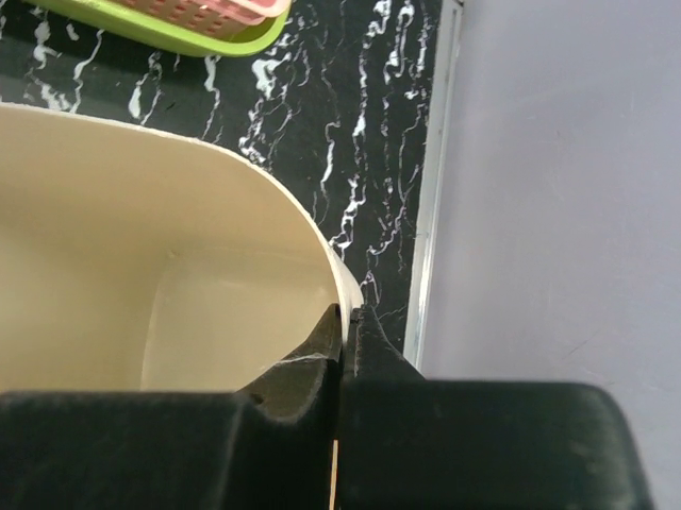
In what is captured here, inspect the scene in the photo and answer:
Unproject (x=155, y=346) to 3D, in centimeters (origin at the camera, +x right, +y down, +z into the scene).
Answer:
(-9.9, 5.0, 25.6)

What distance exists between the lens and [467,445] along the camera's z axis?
0.03m

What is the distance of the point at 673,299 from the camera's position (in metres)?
0.40

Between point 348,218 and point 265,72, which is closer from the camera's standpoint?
point 265,72

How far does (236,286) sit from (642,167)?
16.60 inches

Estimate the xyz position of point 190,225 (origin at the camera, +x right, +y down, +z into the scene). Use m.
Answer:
(-0.063, -0.012, 0.202)

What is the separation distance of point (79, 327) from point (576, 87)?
544 millimetres

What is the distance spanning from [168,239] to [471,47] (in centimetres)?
60.7

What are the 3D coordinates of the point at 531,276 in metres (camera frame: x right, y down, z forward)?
(0.222, 0.025, 0.520)

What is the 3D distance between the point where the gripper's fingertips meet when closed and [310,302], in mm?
78

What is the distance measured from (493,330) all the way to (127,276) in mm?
439

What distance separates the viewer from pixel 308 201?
1.642 feet

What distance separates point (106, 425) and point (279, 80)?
0.49 meters

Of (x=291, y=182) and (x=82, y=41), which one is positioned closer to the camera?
(x=82, y=41)

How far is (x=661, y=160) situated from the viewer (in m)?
0.43

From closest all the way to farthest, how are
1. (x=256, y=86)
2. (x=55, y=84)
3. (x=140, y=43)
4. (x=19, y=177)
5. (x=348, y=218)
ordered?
(x=19, y=177) < (x=55, y=84) < (x=140, y=43) < (x=256, y=86) < (x=348, y=218)

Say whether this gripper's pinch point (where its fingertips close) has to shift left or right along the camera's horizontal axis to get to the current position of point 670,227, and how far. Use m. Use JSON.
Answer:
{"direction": "right", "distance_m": 0.307}

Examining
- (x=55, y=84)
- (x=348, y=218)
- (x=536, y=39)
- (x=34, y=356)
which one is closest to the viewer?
(x=34, y=356)

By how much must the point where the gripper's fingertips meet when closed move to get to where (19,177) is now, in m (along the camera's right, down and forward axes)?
(-0.112, -0.045, 0.015)

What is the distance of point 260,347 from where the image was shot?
0.24m

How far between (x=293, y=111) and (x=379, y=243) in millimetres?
181

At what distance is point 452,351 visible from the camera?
1.971 ft

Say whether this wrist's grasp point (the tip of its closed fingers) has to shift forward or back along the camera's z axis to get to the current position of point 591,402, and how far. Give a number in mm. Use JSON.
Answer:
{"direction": "back", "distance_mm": 117}

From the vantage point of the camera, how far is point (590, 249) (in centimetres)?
46.8

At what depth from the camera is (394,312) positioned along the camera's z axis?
570mm

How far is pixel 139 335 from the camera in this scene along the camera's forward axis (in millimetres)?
253

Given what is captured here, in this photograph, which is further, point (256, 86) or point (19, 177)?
point (256, 86)
